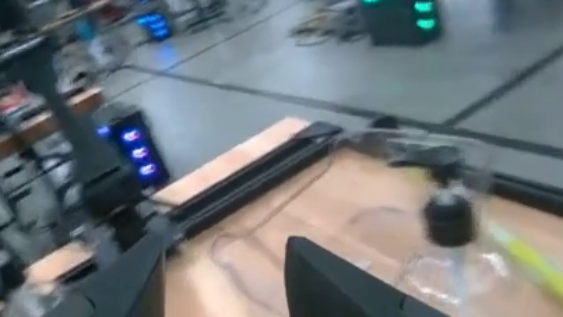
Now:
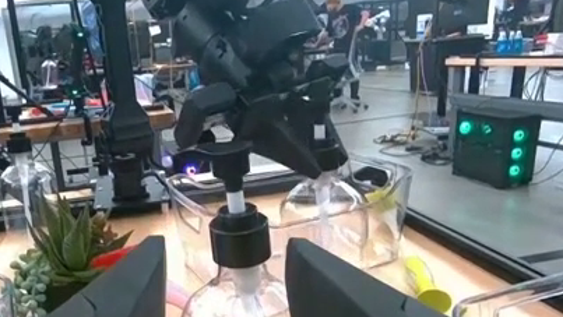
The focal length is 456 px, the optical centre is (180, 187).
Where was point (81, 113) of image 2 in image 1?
[3, 125]
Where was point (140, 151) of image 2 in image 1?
[131, 199]
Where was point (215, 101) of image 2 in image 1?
moved
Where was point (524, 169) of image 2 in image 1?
[435, 20]
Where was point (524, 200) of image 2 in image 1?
[442, 50]
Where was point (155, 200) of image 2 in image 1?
[170, 243]
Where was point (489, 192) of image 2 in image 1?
[409, 53]
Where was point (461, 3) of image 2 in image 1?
out of view
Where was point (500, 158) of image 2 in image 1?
[410, 17]
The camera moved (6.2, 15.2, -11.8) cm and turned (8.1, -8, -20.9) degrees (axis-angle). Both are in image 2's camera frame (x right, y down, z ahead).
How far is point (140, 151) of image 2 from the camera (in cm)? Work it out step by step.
In image 1: (131, 199)
Lens distortion: small
Without the rotation = (131, 199) rotated by (-8.1, 8, 20.9) degrees = (181, 256)
Shift in y = 256 - 151 = 105 px
Pixels from centre = 256 - 187 = 69 px
Depth = (focal length · move down - pixels from centre · move ahead) / shift = (456 · 15.2 - 69 · (-11.8)) / 105 = (6931.2 - (-814.2)) / 105 = 7745.4 / 105 = 73.8 cm
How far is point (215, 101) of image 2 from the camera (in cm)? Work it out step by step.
In image 1: it moved, so can't triangulate
Estimated depth ≈ 37.1 cm
